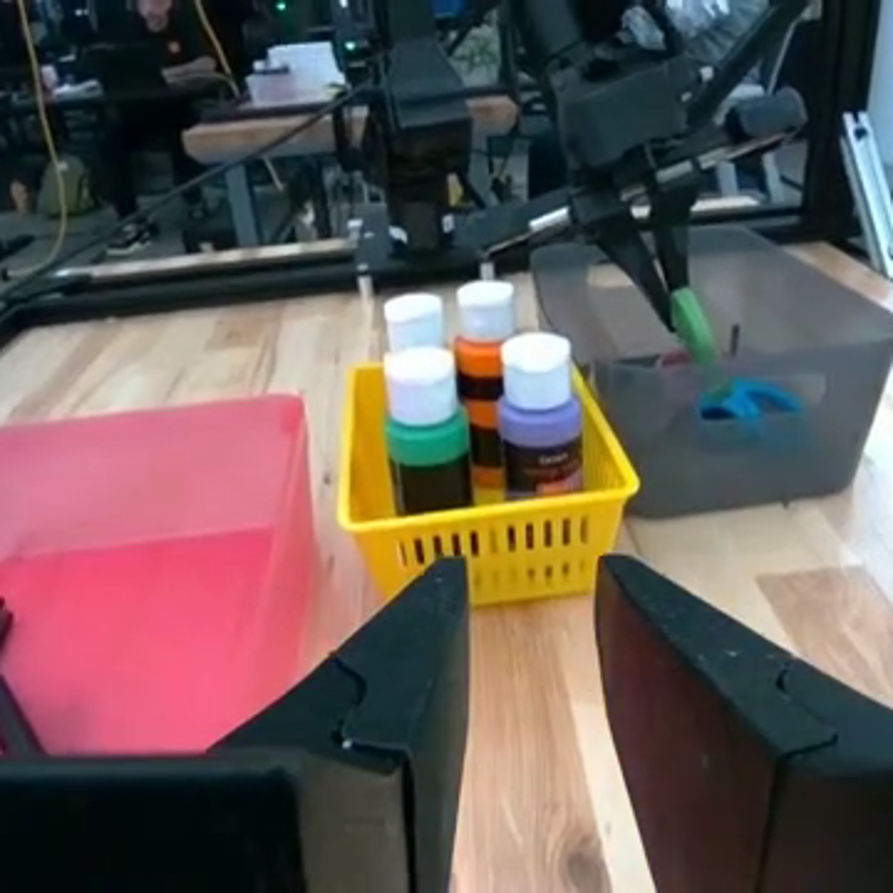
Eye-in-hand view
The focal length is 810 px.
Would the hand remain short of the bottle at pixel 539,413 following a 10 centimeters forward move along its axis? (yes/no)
yes
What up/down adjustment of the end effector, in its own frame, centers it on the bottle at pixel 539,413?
In gripper coordinates, the vertical correction needed to align with the bottle at pixel 539,413 is 1.4 inches down.
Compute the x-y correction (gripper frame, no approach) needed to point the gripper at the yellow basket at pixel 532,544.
It's 0.5 inches right and 3.3 inches down in the gripper's frame.
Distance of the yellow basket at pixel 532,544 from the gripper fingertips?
About 8.1 inches straight-line.
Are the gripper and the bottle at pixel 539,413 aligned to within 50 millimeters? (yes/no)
yes
